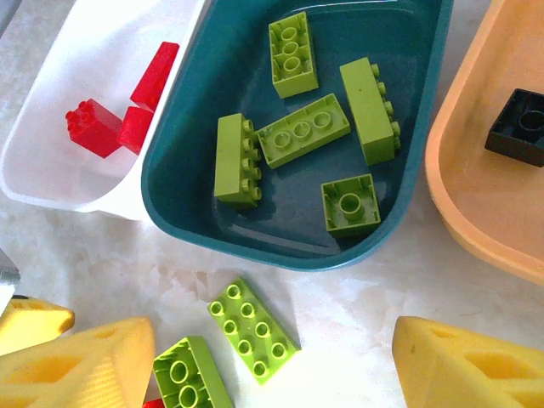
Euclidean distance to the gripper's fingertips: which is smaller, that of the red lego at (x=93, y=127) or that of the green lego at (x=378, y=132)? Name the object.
green lego
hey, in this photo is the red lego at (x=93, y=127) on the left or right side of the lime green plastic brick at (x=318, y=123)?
left
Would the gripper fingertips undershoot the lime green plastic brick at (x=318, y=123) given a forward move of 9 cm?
yes
